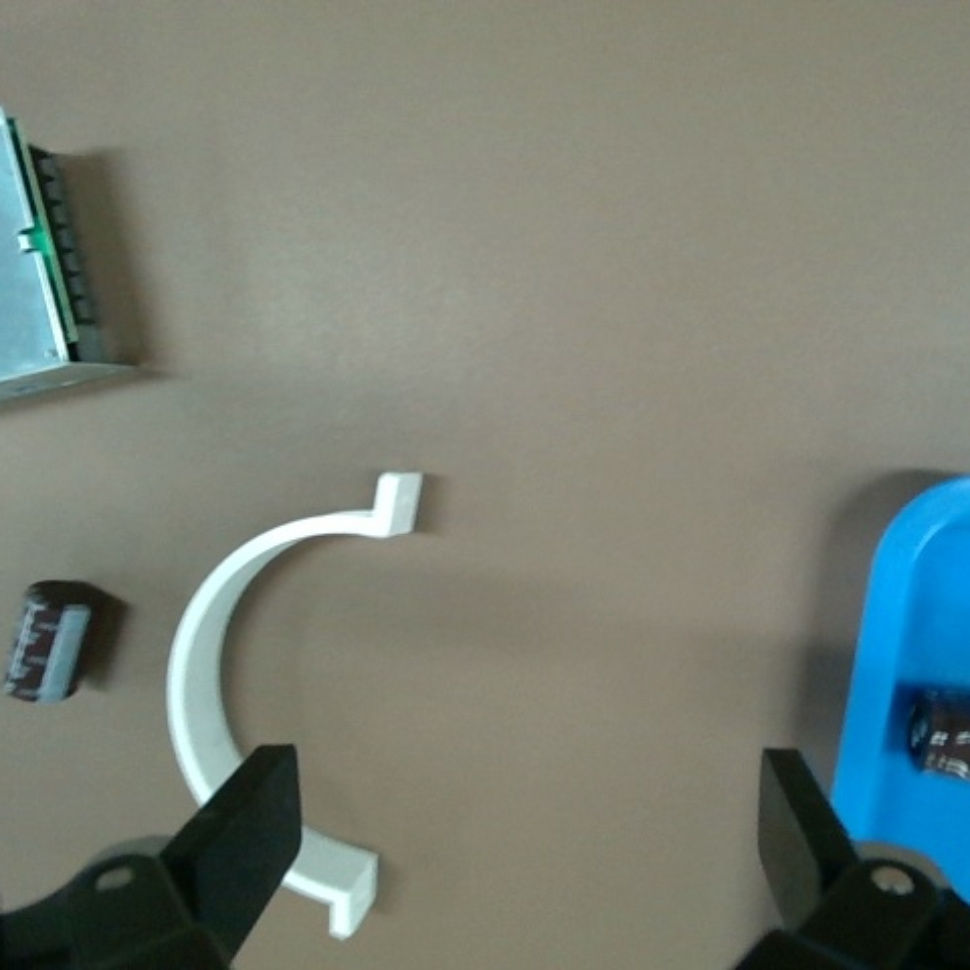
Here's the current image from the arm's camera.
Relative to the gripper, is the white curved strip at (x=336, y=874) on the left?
Yes.
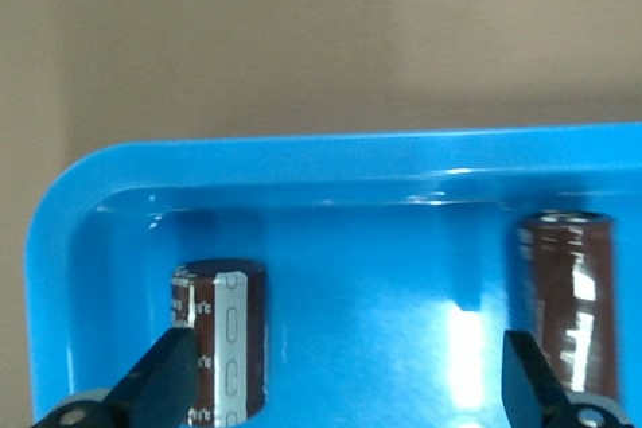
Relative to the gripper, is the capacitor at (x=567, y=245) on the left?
No.
